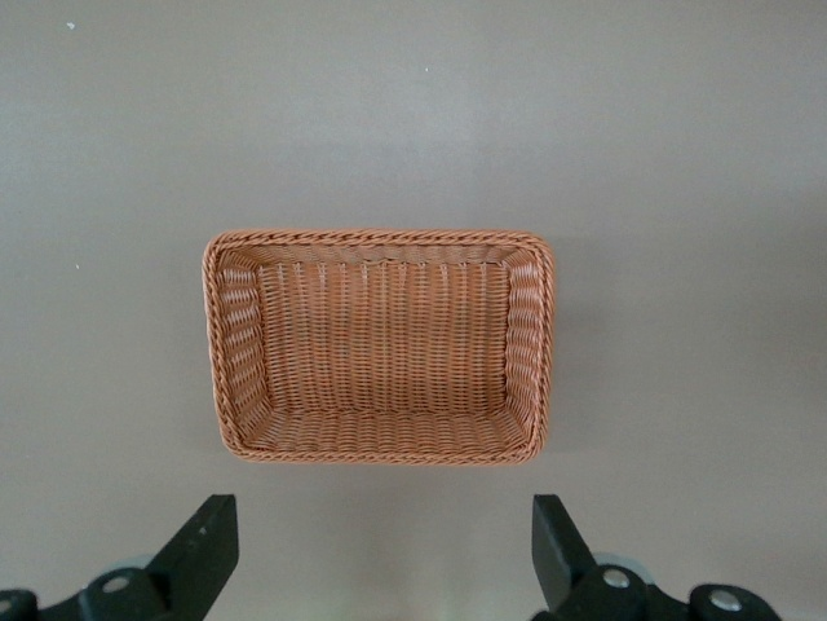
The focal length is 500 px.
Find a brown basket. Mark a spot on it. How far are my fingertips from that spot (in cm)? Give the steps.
Where the fingertips would meet: pixel (386, 505), depth ≈ 16.4 cm
Brown basket: pixel (366, 346), depth ≈ 55.5 cm
Forward = object depth - fingertip depth = 55.5 - 16.4 = 39.1 cm
Right of the fingertips ≈ -4.6 cm
Down from the fingertips ≈ -2.9 cm
Straight-line distance = √(forward² + right² + down²) = √(39.1² + (-4.6)² + (-2.9)²) = 39.5 cm
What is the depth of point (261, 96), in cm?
50.8
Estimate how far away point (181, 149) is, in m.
0.52
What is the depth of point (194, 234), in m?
0.54
